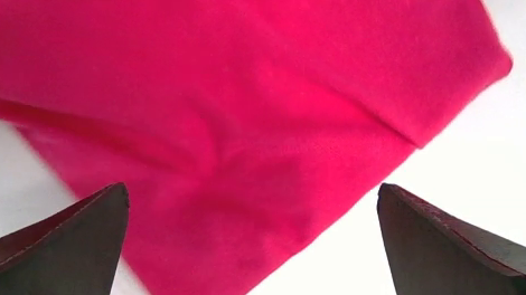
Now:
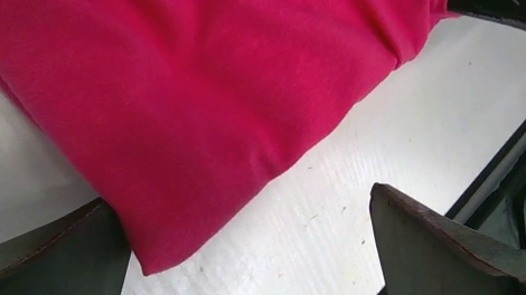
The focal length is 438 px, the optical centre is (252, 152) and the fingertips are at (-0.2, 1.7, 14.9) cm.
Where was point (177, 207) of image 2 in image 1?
[199, 287]
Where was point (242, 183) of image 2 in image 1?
[257, 265]
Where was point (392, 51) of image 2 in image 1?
[405, 139]
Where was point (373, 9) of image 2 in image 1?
[374, 112]
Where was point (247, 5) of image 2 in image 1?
[253, 131]
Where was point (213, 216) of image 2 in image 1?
[233, 290]
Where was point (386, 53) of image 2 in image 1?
[400, 141]
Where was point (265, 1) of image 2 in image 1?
[269, 125]
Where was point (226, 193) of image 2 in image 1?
[243, 274]
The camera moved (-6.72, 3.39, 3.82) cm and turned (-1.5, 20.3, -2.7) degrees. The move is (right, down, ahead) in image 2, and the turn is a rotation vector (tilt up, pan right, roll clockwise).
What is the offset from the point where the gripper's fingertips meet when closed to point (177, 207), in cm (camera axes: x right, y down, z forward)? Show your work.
In image 1: (199, 287)
Lens distortion: small
Corrected for the turn = (199, 287) rotated by (1.5, -20.3, 2.7) degrees = (21, 283)
Disparity in x = 21 − 177 = -156 px
Pixels from centre = 21 − 252 = -231 px
Depth = (focal length × move right − pixels from centre × move ahead) ÷ disparity = (438 × (-6.72) − (-231) × 3.82) ÷ (-156) = (-2943.36 − (-882.42)) ÷ (-156) = -2060.94 ÷ (-156) = 13.2 cm
Right of the camera = (x − centre x) × depth ÷ focal length = (177 − 252) × 13.2 ÷ 438 = -2.3 cm
Down from the camera = (y − centre y) × depth ÷ focal length = (207 − 152) × 13.2 ÷ 438 = 1.7 cm
From the fingertips = (right, down, depth) − fingertips = (-2.3, 1.7, 13.2) − (-0.2, 1.7, 14.9) = (-2.1, 0.0, -1.7) cm
Would closing now pinch that exact spot? maybe
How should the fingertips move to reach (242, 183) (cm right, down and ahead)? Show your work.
In image 1: (257, 265)
Lens distortion: small
Corrected for the turn = (257, 265) rotated by (1.5, -20.3, 2.7) degrees = (91, 256)
Disparity in x = 91 − 242 = -151 px
Pixels from centre = 91 − 252 = -161 px
Depth = (focal length × move right − pixels from centre × move ahead) ÷ disparity = (438 × (-6.72) − (-161) × 3.82) ÷ (-151) = (-2943.36 − (-615.02)) ÷ (-151) = -2328.34 ÷ (-151) = 15.4 cm
Right of the camera = (x − centre x) × depth ÷ focal length = (242 − 252) × 15.4 ÷ 438 = -0.4 cm
Down from the camera = (y − centre y) × depth ÷ focal length = (183 − 152) × 15.4 ÷ 438 = 1.1 cm
From the fingertips = (right, down, depth) − fingertips = (-0.4, 1.1, 15.4) − (-0.2, 1.7, 14.9) = (-0.2, -0.6, 0.5) cm
Would closing now pinch that exact spot? maybe
